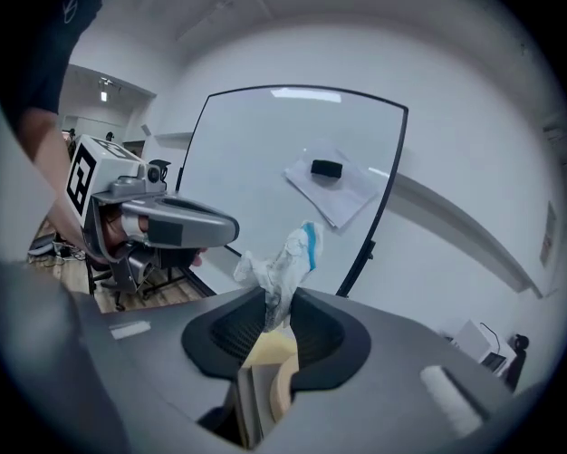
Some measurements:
Q1. Of the spot at (175, 134) and the packet seen at (289, 256), which lies nearer to the camera?
A1. the packet seen at (289, 256)

Q2. Give the depth of the spot at (307, 115) relative to the camera.
A2. ~49.5 centimeters

Q3. How far off is the spot at (369, 190) from whoever took this picture?
A3. ~44.8 centimeters

Q4. Seen from the camera, which is farther off, the spot at (286, 118) or the spot at (303, 232)?
A4. the spot at (286, 118)

Q5. Where along the depth axis is the spot at (227, 212), counting from the camera?
A5. ~69.5 centimeters

